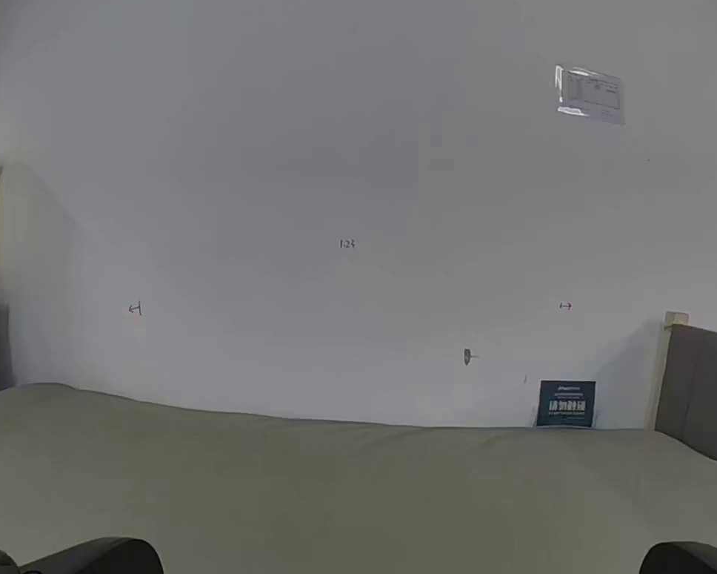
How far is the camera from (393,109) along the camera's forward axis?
1.083 metres

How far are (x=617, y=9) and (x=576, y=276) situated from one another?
920mm

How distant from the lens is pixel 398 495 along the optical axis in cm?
66.9

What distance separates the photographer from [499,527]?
21.80 inches

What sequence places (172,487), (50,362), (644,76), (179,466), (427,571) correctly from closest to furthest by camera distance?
(427,571)
(172,487)
(179,466)
(644,76)
(50,362)

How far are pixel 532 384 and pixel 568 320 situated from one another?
0.674ft

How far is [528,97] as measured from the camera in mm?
1051

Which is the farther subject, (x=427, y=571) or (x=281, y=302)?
(x=281, y=302)

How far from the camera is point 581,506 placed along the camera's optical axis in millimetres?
590

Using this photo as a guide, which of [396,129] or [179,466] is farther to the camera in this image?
[396,129]

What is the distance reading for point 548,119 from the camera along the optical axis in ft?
3.440

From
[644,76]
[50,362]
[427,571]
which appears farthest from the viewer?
[50,362]

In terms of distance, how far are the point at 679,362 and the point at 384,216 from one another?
0.887m

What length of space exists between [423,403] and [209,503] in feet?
2.135

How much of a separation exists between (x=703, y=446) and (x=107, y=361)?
1.678 m

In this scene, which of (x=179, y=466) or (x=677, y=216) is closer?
(x=179, y=466)

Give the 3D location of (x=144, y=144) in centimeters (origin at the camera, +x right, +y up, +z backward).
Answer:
(-65.1, 44.2, -114.7)

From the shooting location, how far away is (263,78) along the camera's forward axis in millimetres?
1109

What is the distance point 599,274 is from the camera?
105.0 cm

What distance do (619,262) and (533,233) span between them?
10.91 inches

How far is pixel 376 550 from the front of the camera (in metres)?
0.509

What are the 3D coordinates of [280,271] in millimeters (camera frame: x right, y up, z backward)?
(-210, 45, -1121)

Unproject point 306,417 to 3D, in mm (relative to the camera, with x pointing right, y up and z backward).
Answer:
(-150, -357, -1125)
